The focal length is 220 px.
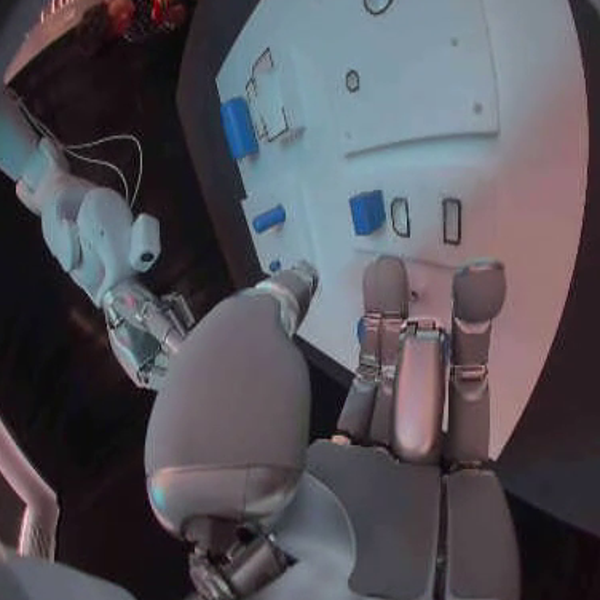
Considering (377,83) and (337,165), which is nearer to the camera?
(377,83)

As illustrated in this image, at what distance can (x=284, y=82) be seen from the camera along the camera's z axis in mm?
161

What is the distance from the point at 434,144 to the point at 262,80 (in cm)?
17.3

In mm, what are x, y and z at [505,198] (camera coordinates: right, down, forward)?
(112, -48, 80)

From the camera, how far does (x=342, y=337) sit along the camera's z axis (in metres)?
0.276

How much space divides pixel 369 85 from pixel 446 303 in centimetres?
13.9

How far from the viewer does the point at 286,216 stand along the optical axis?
252 mm

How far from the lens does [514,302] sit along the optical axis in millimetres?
93

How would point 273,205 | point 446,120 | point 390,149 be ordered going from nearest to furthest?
1. point 446,120
2. point 390,149
3. point 273,205

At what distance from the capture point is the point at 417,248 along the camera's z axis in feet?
0.449

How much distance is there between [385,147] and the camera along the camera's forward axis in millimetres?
130

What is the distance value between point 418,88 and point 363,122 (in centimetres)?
4.5

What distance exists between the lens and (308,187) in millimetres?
206

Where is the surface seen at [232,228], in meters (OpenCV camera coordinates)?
(-0.144, -0.120, 0.440)

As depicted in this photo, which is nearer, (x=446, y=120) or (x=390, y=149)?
(x=446, y=120)

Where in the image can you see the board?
(468, 64)

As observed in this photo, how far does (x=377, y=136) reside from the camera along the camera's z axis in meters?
0.127

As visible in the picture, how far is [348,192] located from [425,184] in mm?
67
